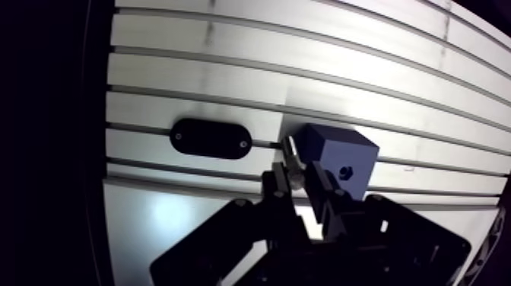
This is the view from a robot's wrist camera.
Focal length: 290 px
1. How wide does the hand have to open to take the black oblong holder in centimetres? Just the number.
4.4
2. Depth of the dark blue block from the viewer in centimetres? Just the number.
32.0
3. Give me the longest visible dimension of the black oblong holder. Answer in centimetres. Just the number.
10.5
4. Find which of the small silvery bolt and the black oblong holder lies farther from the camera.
black oblong holder
